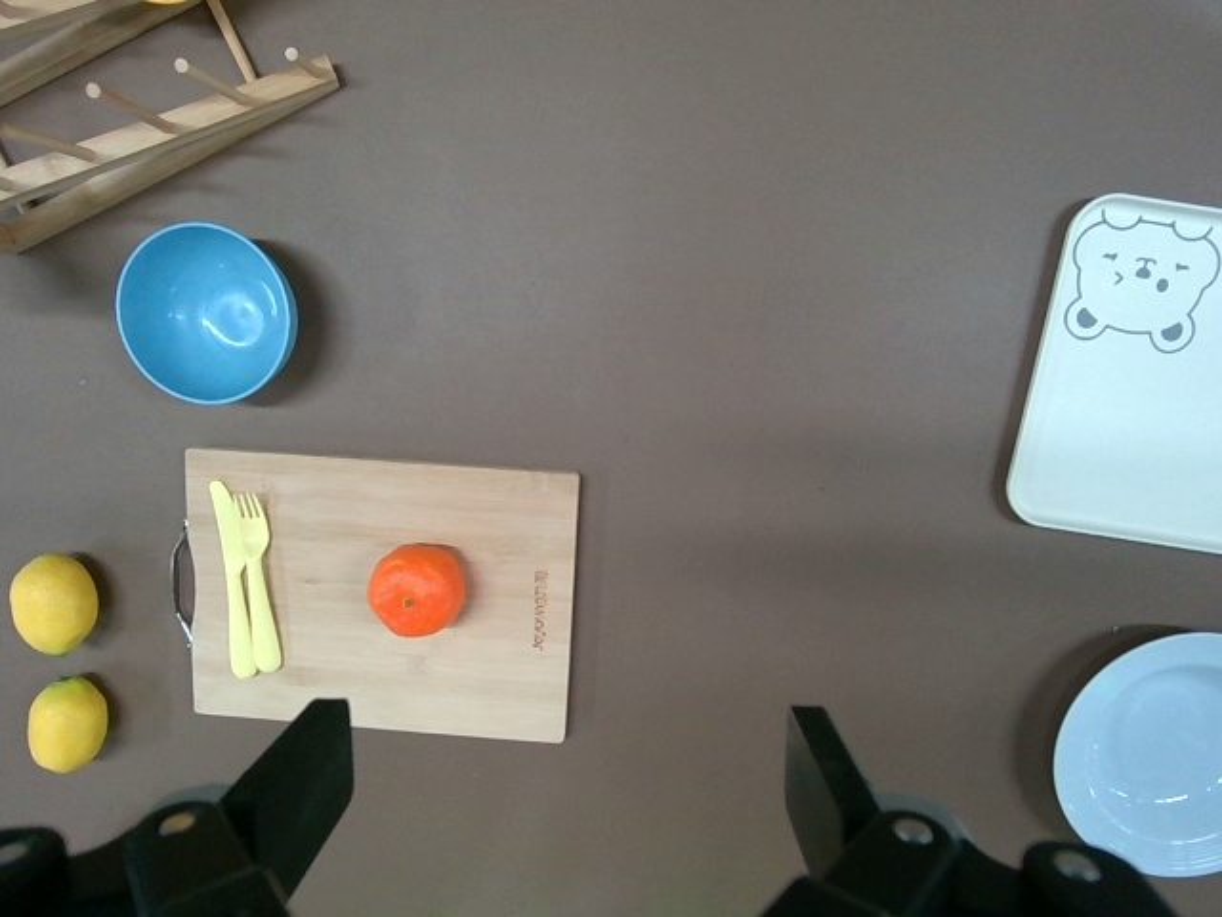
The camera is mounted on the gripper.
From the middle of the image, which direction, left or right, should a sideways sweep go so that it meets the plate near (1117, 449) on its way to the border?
right
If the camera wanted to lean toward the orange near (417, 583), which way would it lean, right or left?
left
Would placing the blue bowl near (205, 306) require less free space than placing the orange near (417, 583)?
no
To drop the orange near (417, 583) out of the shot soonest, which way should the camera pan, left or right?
right
